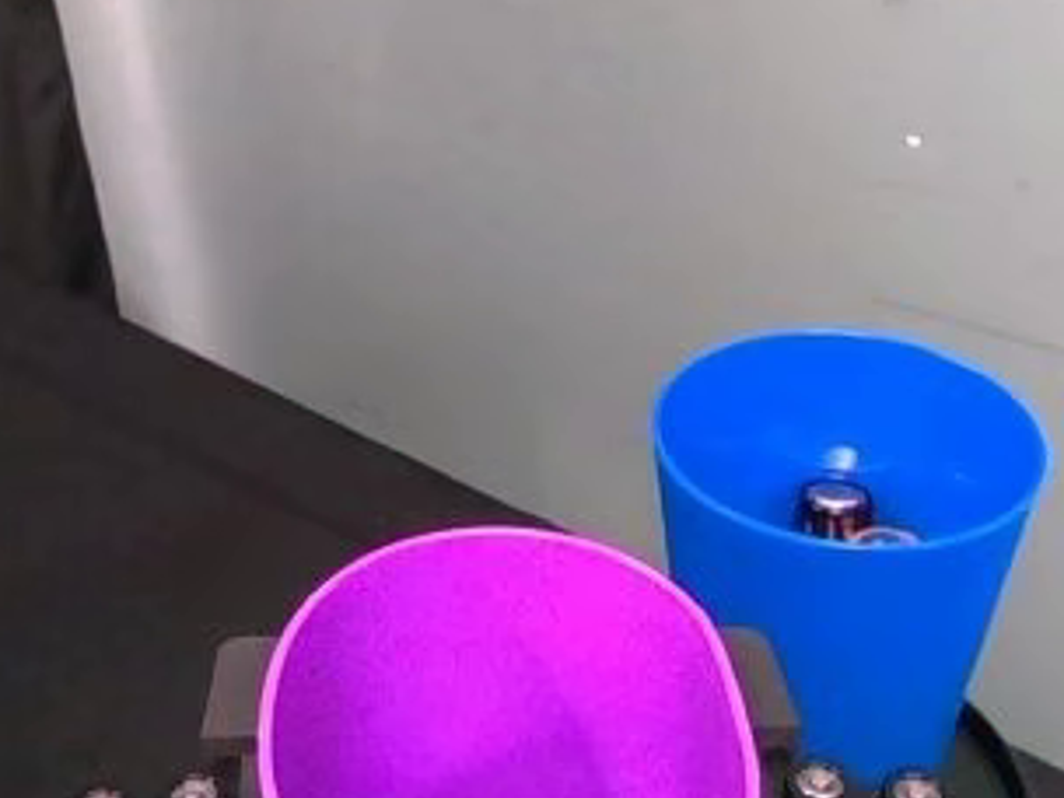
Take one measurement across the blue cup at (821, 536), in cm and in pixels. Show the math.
Real span: about 5.4 cm
Edge pixels: (661, 480), (994, 598)
Span in the image = sqrt((994 - 661)^2 + (598 - 480)^2) = 353 px
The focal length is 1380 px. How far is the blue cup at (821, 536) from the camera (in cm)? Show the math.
Depth = focal length * real span / span in the image = 1380 * 5.4 / 353 = 21.1 cm
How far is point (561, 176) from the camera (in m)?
0.812
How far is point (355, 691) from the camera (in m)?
0.163
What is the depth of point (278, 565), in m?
0.475
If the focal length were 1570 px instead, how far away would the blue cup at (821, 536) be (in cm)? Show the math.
Depth = focal length * real span / span in the image = 1570 * 5.4 / 353 = 24.0 cm
